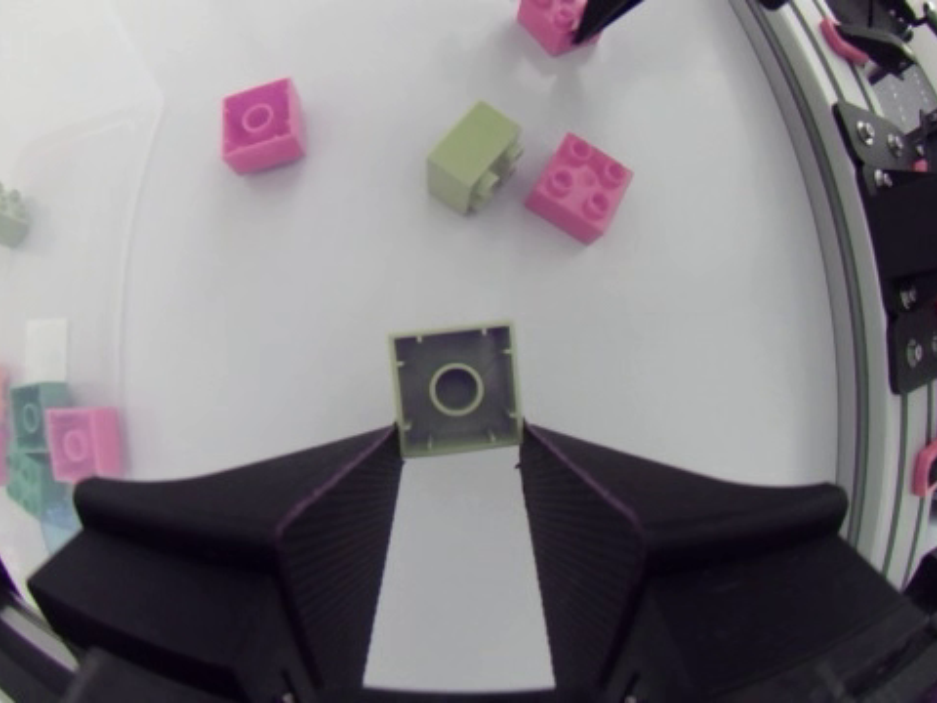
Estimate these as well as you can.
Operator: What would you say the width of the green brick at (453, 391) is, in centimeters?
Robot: 2.9 cm
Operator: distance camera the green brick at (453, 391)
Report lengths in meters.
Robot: 0.107 m
